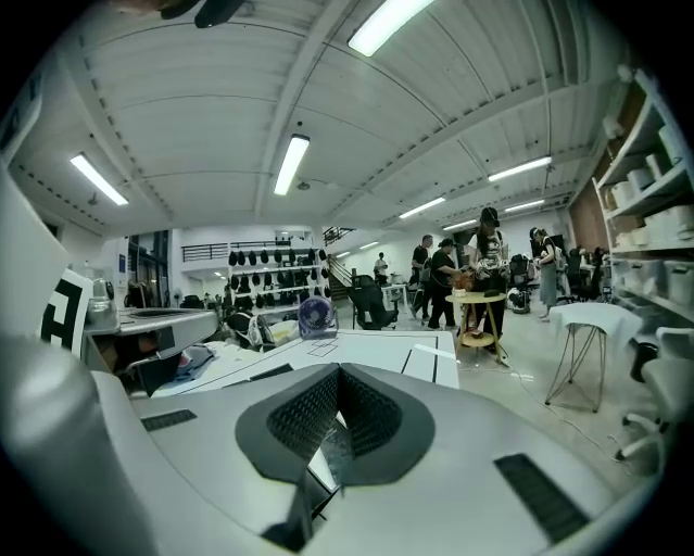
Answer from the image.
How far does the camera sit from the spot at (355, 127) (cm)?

About 162.9 centimeters

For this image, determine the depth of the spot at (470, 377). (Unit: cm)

About 120.1 centimeters

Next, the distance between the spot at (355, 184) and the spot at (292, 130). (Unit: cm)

About 162.7 centimeters

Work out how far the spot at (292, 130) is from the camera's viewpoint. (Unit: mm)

About 1529 millimeters

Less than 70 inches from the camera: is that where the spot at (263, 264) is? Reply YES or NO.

NO

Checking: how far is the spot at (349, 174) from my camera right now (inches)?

About 102.6 inches

